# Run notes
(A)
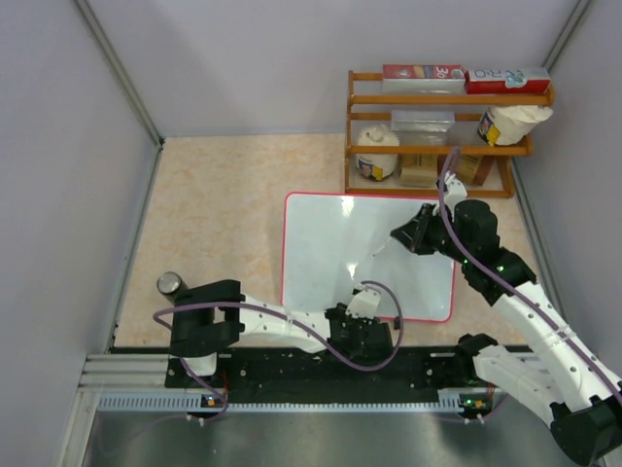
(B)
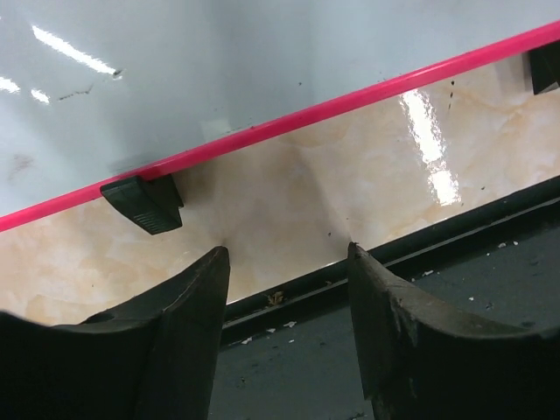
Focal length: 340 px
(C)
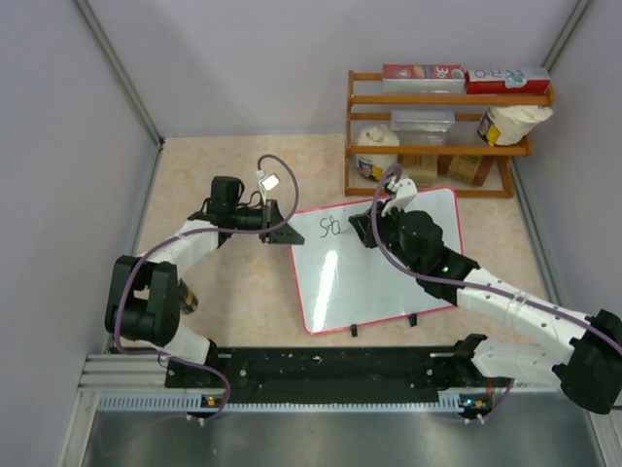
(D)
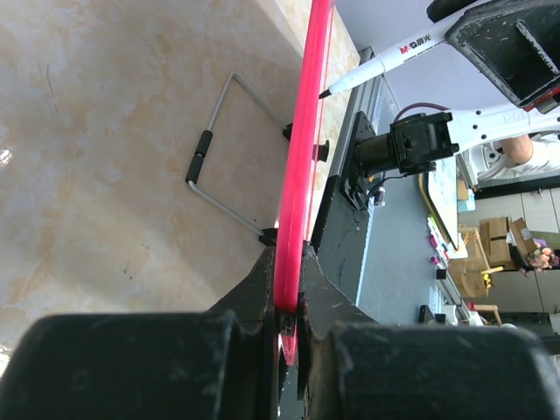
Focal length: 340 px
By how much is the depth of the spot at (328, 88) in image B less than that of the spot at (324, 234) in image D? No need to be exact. 15 in.
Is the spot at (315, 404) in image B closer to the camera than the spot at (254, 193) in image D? Yes.
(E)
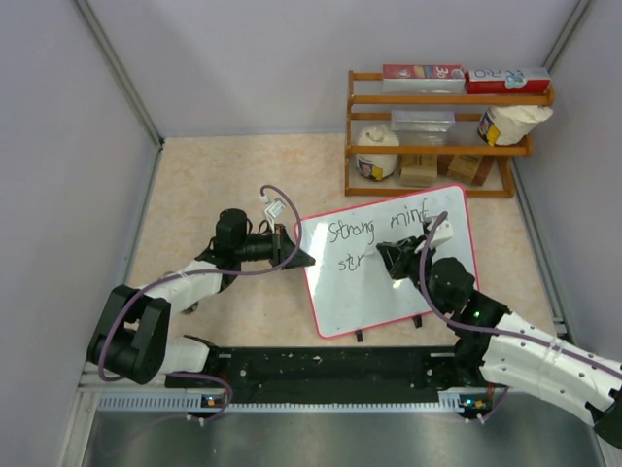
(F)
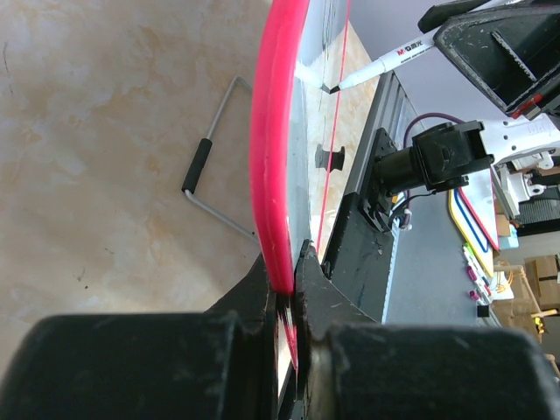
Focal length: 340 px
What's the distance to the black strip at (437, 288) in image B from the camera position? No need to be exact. 6 in.
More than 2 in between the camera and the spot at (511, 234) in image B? Yes.
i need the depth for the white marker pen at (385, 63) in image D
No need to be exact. 7 in.
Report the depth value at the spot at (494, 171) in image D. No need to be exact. 55 in.
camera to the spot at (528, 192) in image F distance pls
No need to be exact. 51 in.
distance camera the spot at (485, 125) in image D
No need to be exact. 20 in.
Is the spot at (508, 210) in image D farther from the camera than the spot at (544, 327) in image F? Yes.
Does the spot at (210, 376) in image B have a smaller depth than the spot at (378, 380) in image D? No.
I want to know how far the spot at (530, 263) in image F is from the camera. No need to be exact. 145 in.
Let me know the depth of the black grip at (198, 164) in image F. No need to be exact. 11 in.
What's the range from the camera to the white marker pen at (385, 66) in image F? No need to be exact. 8 in.
